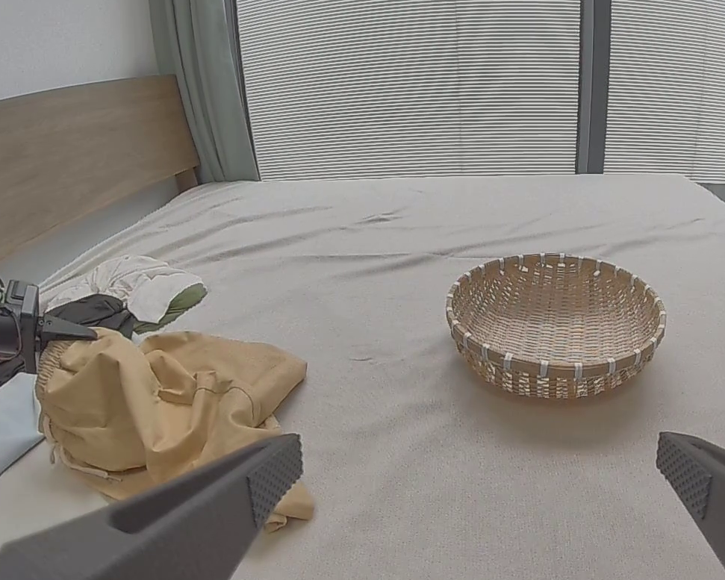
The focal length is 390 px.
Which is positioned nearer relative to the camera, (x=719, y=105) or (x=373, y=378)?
(x=373, y=378)

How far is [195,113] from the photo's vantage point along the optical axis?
1486 mm

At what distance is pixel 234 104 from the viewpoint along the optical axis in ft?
4.757

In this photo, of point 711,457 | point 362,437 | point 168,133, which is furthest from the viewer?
point 168,133

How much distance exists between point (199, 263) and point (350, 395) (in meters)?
0.600

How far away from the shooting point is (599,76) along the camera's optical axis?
1014 millimetres

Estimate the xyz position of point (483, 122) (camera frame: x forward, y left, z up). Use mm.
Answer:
(1326, -435, 635)

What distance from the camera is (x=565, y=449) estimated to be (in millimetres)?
337

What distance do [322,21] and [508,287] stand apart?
133.1cm

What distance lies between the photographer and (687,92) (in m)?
0.923

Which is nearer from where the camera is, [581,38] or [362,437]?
[362,437]

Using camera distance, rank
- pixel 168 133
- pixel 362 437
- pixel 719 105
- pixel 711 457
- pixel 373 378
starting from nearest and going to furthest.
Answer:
1. pixel 711 457
2. pixel 362 437
3. pixel 373 378
4. pixel 719 105
5. pixel 168 133

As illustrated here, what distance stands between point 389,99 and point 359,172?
314 millimetres

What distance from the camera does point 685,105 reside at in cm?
94.8

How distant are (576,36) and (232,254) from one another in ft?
4.408

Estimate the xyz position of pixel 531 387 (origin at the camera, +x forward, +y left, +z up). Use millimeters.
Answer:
(371, -170, -105)

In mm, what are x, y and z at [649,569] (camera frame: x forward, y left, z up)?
(215, -204, -232)

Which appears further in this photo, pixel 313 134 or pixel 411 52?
pixel 313 134

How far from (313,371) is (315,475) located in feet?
0.537

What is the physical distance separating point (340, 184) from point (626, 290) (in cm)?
109.5

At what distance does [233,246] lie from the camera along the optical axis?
96.7cm

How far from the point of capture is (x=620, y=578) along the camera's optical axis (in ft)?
0.722

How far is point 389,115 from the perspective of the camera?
1416mm
